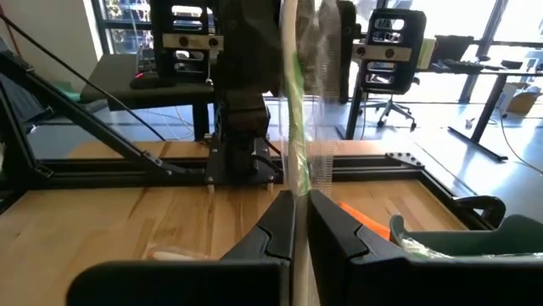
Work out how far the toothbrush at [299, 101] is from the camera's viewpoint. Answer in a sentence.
That's 4.5 in.
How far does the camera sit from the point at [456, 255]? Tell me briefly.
About 13.7 in.
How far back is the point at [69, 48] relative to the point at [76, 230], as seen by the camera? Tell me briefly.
Roughly 94.6 in farther from the camera.
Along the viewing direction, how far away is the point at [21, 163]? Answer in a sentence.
The point at [21, 163] sits about 17.1 in away.
